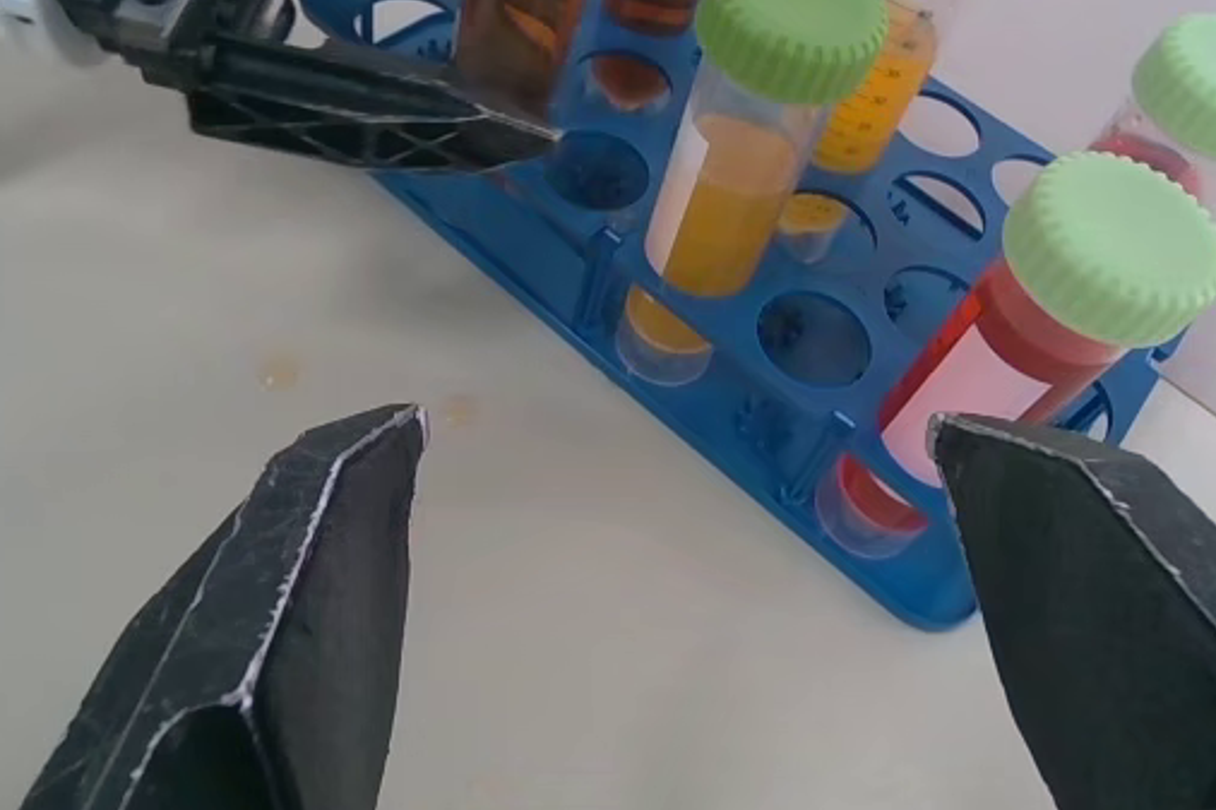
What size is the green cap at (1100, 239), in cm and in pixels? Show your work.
Physical size ≈ 3.4 cm
Endpoints: (1033, 186), (1197, 316)
Size in pixels = √((1197 - 1033)² + (316 - 186)²) = 209 px
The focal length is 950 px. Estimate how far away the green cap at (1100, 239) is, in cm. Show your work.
Depth = focal length · physical size / size in pixels = 950 · 3.4 / 209 = 15.5 cm
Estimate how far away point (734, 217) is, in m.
0.211
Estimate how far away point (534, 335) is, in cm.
27.3
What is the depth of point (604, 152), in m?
0.260
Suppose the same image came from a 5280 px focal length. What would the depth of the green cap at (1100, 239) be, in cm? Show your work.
Depth = focal length · physical size / size in pixels = 5280 · 3.4 / 209 = 85.9 cm
